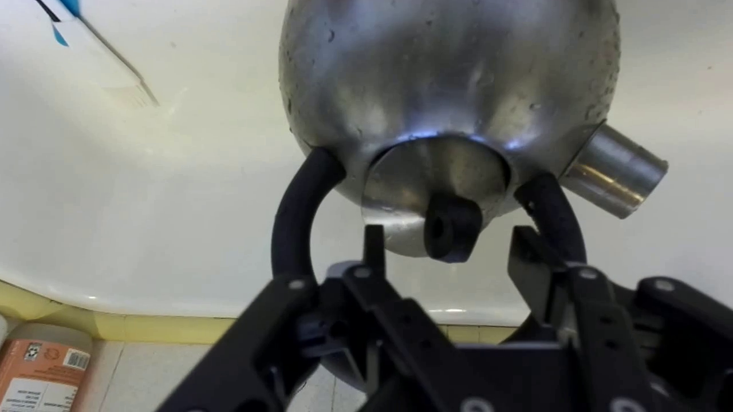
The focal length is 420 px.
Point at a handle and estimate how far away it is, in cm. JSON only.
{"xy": [293, 229], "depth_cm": 15.2}
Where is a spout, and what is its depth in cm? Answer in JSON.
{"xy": [615, 171], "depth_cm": 18.0}
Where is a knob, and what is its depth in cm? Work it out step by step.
Location: (455, 229)
Opposite edges: (442, 261), (460, 196)
Size in the image = √((460 - 442)² + (261 - 196)²) = 67 px
Real size ≈ 2.4 cm
Distance = focal length · real size / size in the image = 420 · 2.4 / 67 = 15.0 cm
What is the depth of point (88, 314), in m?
0.403
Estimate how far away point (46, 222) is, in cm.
36.5
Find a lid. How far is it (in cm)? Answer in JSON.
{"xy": [435, 172], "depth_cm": 15.2}
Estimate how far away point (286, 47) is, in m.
0.162
